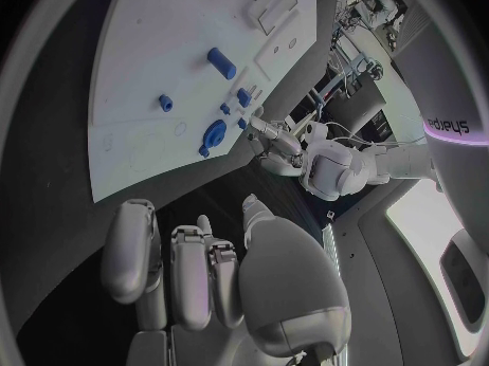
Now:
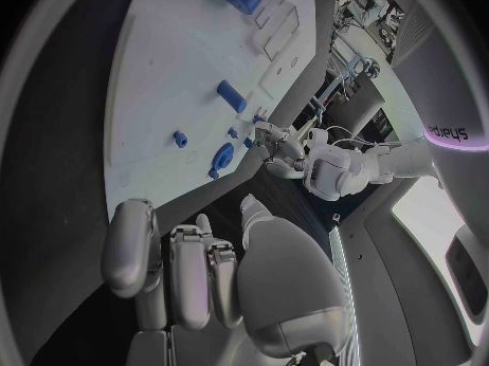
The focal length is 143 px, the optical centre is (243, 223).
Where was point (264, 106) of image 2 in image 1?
[259, 85]
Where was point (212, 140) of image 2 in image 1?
[202, 113]
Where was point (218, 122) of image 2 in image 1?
[209, 93]
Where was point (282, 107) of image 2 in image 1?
[279, 92]
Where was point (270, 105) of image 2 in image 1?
[266, 86]
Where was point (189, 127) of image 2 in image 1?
[177, 92]
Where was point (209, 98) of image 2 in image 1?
[198, 64]
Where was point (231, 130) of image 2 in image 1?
[223, 106]
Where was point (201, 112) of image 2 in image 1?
[190, 78]
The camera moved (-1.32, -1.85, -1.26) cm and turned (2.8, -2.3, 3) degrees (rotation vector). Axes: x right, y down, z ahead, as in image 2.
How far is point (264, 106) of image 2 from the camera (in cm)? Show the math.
In image 1: (259, 85)
Lens distortion: too large to triangulate
Depth by eye ~ 27.5 cm
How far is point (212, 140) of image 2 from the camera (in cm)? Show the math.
In image 1: (202, 113)
Lens distortion: too large to triangulate
Depth by eye ~ 23.3 cm
